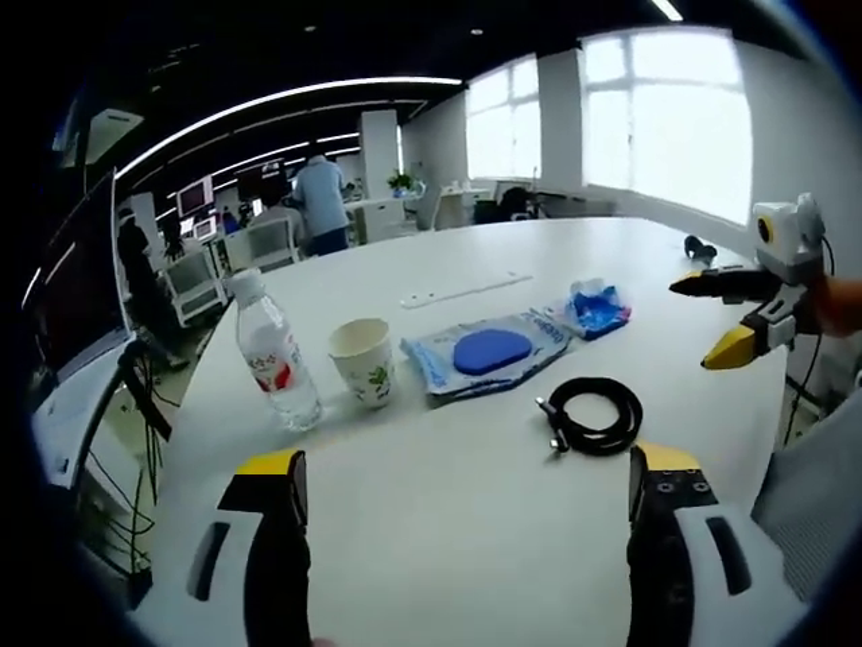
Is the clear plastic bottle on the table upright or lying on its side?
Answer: The clear plastic bottle is standing upright.
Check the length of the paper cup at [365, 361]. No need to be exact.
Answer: 10 centimetres
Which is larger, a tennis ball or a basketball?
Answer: A basketball.
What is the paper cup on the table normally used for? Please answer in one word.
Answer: Drinking
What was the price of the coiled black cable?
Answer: The photo cannot show that.
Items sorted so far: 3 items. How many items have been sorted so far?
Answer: So far, 3 items have been sorted.
